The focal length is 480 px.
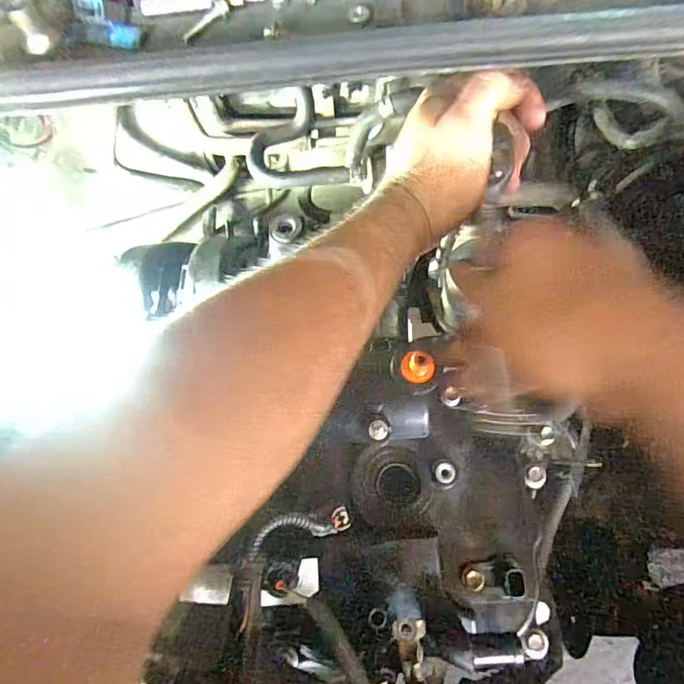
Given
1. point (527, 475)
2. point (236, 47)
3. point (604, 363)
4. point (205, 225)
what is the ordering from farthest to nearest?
1. point (205, 225)
2. point (527, 475)
3. point (236, 47)
4. point (604, 363)

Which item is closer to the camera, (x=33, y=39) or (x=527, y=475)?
(x=33, y=39)

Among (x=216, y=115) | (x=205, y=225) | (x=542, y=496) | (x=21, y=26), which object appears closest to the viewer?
(x=21, y=26)

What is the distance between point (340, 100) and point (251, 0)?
10.00 inches

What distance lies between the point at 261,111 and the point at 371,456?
0.42m

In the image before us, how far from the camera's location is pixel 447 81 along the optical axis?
27.8 centimetres

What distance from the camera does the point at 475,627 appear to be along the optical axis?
11.27 inches

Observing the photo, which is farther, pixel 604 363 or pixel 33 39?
pixel 33 39

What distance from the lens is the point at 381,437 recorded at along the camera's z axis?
30.9 centimetres

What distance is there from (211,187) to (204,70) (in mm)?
322

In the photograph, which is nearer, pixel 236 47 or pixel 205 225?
pixel 236 47

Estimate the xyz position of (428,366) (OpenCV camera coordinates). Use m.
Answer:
(0.055, 0.016, 0.309)

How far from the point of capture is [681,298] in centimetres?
36.9

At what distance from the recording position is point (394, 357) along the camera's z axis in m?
0.31

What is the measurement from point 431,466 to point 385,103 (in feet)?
0.94

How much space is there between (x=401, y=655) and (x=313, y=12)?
1.216 ft

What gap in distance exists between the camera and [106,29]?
0.28 meters

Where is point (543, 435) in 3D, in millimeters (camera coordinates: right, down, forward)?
(138, 64, 328)

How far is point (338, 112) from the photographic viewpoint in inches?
20.74

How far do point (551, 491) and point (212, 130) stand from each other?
1.600 feet

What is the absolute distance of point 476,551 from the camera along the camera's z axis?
0.30 meters

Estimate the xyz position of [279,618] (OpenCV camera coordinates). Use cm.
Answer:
(-3.7, 16.3, 28.5)

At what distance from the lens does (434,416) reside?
1.043ft
